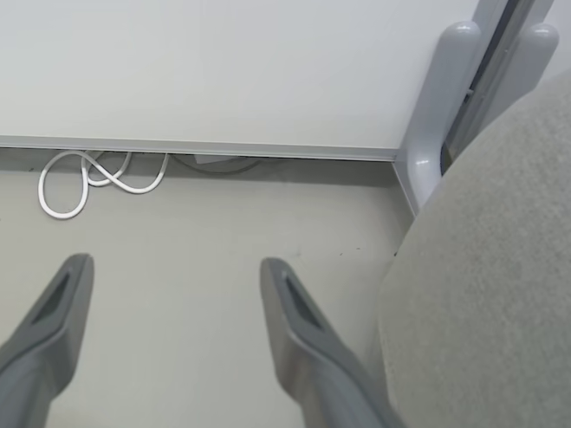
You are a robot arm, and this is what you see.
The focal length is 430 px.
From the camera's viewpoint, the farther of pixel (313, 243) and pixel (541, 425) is pixel (313, 243).
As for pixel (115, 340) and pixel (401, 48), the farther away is pixel (401, 48).
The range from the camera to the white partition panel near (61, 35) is 46 centimetres.
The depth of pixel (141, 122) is 55 centimetres.
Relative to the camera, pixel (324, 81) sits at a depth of 54 centimetres.
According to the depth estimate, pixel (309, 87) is 54 centimetres from the camera.
